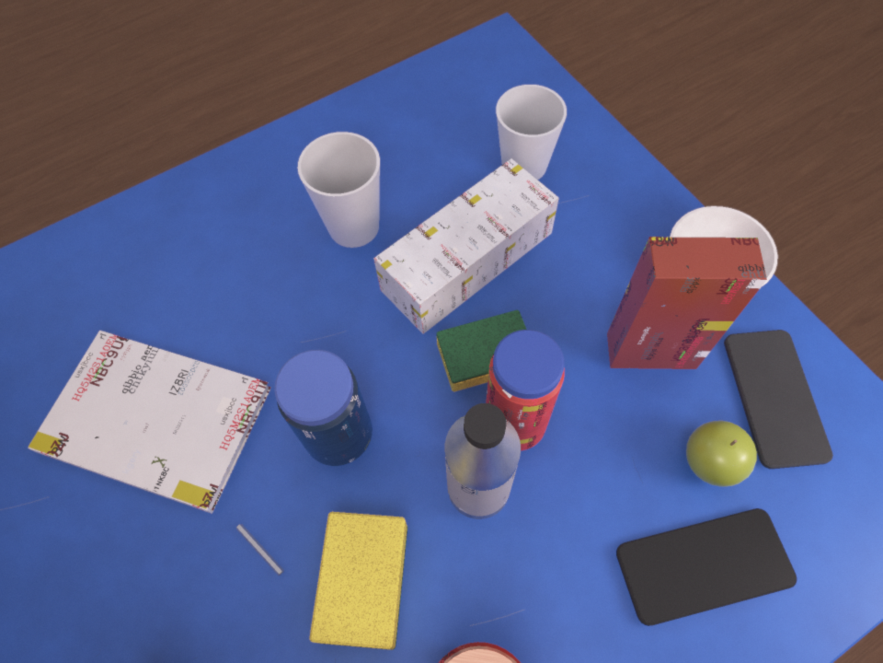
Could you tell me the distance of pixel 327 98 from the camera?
87.2cm

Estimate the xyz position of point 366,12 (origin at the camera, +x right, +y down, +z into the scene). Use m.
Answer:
(-0.220, -0.936, 1.973)

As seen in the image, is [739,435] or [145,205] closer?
[739,435]

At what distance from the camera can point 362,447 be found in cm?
64.3

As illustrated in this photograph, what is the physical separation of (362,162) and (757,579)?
21.94 inches

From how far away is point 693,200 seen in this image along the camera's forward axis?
30.92 inches

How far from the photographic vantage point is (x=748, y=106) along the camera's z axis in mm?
1771

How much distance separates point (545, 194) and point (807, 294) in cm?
107.7

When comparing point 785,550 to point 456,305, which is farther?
point 456,305

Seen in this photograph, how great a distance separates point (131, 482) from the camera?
25.11 inches

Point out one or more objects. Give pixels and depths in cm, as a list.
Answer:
- bottle (481,461): 49.3 cm

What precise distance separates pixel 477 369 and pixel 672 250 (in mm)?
220

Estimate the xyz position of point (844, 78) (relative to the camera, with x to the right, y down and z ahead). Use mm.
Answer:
(1085, -679, 1807)

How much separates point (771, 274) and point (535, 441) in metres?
0.304

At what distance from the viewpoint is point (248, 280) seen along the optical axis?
0.752 metres

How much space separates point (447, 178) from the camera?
0.809m

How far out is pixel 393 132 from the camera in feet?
2.770

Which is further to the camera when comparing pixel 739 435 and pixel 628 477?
pixel 628 477
